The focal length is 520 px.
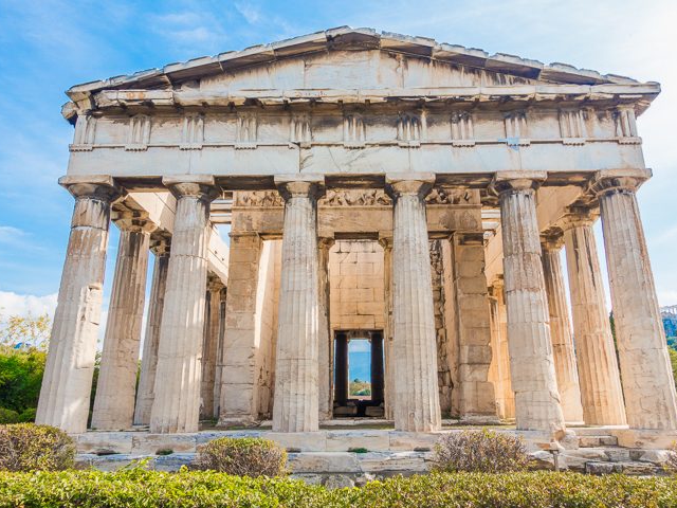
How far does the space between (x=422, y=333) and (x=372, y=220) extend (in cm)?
724

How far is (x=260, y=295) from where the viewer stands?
22.1 meters

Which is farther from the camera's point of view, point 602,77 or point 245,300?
point 245,300

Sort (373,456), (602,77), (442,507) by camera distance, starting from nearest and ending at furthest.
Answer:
(442,507) → (373,456) → (602,77)

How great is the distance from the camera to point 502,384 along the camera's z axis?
24.5 meters

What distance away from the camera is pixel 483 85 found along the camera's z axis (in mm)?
17081

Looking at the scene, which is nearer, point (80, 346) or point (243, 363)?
point (80, 346)

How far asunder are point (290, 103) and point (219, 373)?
41.3 ft

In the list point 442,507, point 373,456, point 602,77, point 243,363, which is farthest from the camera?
point 243,363

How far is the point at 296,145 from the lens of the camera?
17.1 m

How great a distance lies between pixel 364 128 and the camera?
1720 centimetres

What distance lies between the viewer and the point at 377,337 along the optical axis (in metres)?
32.2

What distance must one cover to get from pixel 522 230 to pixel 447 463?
8.17m

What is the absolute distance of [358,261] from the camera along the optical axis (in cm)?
2594

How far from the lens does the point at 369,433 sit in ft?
47.0

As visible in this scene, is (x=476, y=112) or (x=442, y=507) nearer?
(x=442, y=507)

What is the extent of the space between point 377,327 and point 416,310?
996cm

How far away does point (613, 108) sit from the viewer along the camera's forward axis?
17.0m

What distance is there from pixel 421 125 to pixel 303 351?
8.22 metres

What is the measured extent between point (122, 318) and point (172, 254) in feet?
15.2

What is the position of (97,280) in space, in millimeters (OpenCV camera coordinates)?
(-7395, 830, 16374)

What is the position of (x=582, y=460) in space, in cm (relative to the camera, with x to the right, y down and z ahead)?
(623, 528, 1322)

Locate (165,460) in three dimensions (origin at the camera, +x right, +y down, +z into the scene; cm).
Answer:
(-432, 517, 1326)
